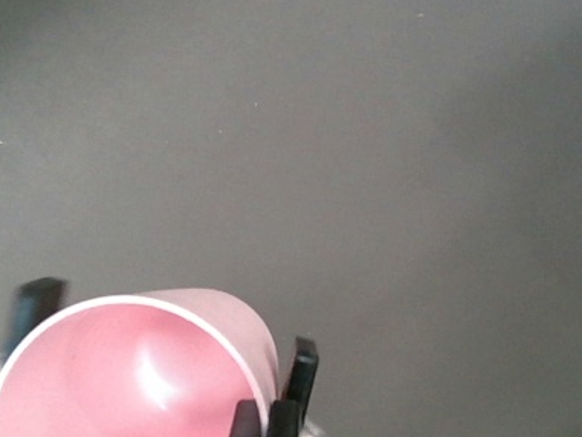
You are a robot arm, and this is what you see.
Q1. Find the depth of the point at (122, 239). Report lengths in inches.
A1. The point at (122, 239) sits about 23.2 inches away.

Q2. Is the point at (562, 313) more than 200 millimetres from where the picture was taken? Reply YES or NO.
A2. YES.

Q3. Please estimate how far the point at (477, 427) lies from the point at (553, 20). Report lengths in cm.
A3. It comes to 42.0 centimetres.

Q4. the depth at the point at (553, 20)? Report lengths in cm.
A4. I'd say 51.6 centimetres.

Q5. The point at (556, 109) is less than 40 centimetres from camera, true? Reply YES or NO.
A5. NO.

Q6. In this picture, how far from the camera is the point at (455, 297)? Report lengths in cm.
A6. About 59.4 centimetres.

